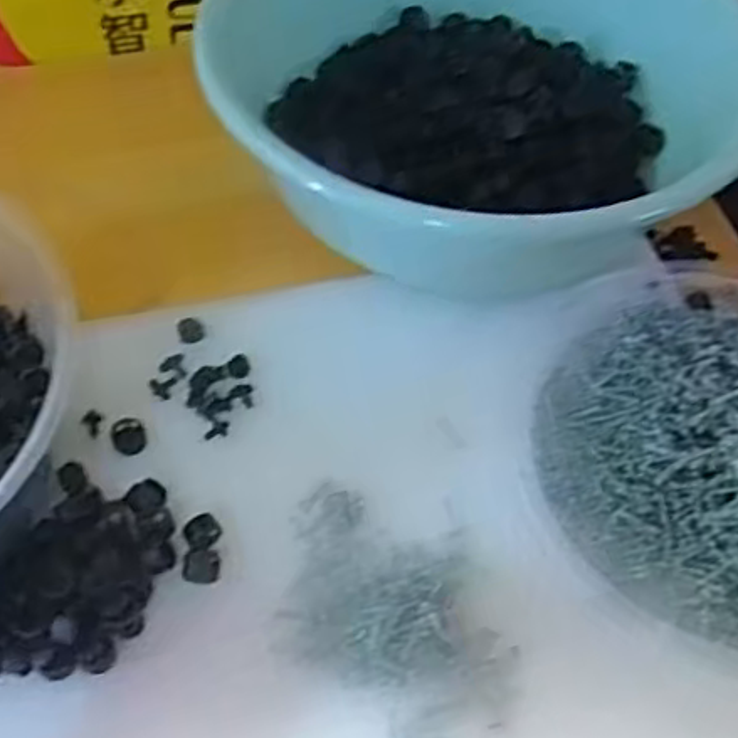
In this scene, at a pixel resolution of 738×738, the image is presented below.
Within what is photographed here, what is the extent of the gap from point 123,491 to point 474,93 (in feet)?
1.056

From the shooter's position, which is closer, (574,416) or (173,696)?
(173,696)

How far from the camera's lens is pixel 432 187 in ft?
1.879

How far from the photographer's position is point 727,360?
1.676 feet

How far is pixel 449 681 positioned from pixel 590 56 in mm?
438

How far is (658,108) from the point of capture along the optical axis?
634 millimetres

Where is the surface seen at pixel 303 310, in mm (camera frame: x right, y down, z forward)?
(-36, -32, 536)

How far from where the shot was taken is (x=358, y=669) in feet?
1.400

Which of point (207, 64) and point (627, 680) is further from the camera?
point (207, 64)

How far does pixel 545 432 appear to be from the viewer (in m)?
0.505

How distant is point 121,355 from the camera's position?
0.522 m

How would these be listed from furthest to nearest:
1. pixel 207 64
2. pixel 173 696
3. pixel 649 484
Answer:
pixel 207 64 > pixel 649 484 > pixel 173 696

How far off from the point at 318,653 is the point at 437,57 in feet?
1.280

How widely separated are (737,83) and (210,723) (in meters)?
0.429

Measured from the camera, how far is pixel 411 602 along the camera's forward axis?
441 millimetres

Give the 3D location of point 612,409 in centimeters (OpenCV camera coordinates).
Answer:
(12.4, 2.1, 50.3)

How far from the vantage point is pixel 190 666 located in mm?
425

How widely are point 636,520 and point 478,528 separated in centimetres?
7.6

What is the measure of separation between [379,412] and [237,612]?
13.2 cm

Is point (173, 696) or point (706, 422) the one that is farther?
point (706, 422)

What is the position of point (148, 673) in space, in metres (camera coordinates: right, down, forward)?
(-0.098, 0.136, 0.423)

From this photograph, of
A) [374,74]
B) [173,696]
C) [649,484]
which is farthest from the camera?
[374,74]

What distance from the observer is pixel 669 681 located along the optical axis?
0.439 meters
